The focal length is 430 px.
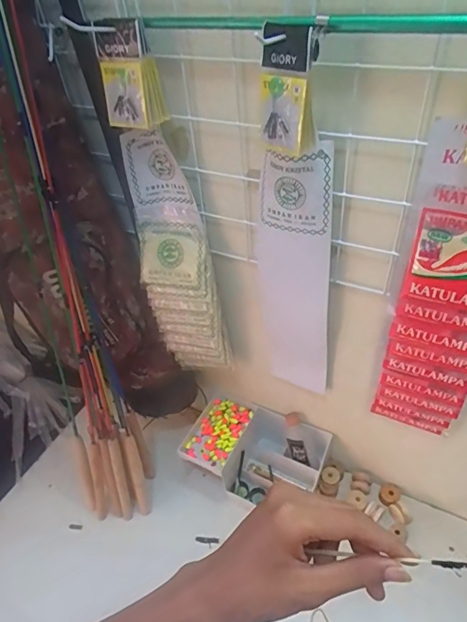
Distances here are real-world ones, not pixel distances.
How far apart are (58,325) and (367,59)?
496mm

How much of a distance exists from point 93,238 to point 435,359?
0.441m

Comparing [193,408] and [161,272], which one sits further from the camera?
[193,408]

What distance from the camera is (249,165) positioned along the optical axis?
48.8 centimetres

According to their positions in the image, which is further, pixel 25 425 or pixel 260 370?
pixel 25 425

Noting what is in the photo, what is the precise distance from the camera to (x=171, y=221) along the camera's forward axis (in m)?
0.572

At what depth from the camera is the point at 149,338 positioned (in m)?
0.653

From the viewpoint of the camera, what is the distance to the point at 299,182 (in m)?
0.438

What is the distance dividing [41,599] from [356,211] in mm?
772

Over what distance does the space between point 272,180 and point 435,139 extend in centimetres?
15.7

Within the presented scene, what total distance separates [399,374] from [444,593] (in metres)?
0.353

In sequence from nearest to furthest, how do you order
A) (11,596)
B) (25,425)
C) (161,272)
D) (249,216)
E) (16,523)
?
(249,216)
(161,272)
(11,596)
(16,523)
(25,425)

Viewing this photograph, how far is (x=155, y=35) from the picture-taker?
43.1cm

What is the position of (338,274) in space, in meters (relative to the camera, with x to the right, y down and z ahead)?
(0.126, -0.044, 0.522)

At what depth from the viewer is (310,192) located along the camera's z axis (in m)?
0.442

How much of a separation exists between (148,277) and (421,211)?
351mm

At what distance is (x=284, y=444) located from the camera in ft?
2.558

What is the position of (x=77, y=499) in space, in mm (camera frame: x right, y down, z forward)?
(-287, 346, 798)

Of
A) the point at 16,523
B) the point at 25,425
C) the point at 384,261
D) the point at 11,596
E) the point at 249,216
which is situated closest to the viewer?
the point at 384,261

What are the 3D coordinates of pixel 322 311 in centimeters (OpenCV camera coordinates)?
(11.3, 0.0, 54.9)

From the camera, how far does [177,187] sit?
0.542 metres

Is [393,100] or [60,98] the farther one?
[60,98]

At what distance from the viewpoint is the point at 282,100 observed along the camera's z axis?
0.371 meters
